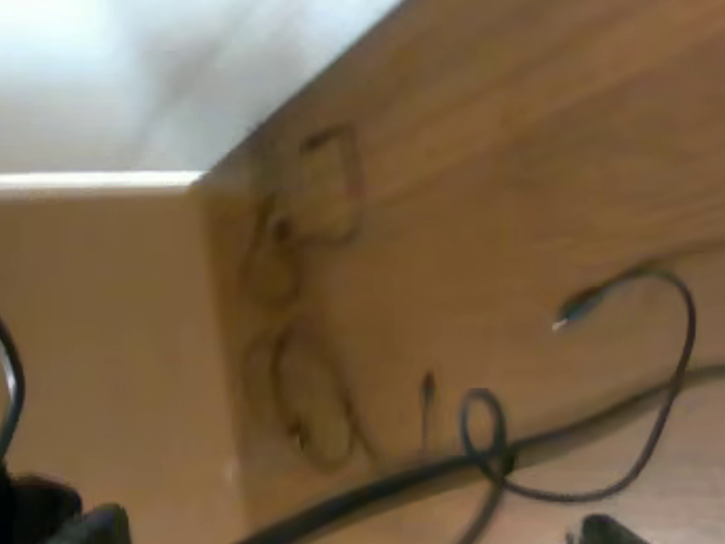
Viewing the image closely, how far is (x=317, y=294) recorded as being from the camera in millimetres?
754

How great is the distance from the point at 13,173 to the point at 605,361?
77.6 cm

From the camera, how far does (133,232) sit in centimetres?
98.9

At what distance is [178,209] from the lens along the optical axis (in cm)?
101.9

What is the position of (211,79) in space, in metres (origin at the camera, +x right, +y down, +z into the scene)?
(-0.152, -0.194, 0.696)

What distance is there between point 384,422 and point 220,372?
0.419 m

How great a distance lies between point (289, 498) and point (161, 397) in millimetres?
255

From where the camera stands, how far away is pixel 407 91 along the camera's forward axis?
59.3 centimetres

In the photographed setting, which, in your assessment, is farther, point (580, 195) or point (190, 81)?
point (190, 81)

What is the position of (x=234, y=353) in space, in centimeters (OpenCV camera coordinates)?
(-18.2, 11.6, 97.1)

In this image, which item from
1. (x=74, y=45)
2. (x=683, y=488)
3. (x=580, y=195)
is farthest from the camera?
(x=74, y=45)

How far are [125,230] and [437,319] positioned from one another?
1.904 ft

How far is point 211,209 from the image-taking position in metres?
1.002

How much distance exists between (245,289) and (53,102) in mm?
337

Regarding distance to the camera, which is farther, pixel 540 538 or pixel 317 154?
pixel 317 154

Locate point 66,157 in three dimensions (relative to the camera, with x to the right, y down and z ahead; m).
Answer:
(-0.369, -0.143, 0.854)

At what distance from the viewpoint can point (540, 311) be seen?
0.482 m

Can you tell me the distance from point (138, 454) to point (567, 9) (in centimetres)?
79.5

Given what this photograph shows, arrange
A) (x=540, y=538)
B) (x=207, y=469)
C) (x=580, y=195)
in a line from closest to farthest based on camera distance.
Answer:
(x=580, y=195) → (x=540, y=538) → (x=207, y=469)

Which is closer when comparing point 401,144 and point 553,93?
point 553,93

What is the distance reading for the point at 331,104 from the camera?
70.0 centimetres

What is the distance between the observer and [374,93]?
0.637 m

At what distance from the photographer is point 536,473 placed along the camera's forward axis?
0.496 meters
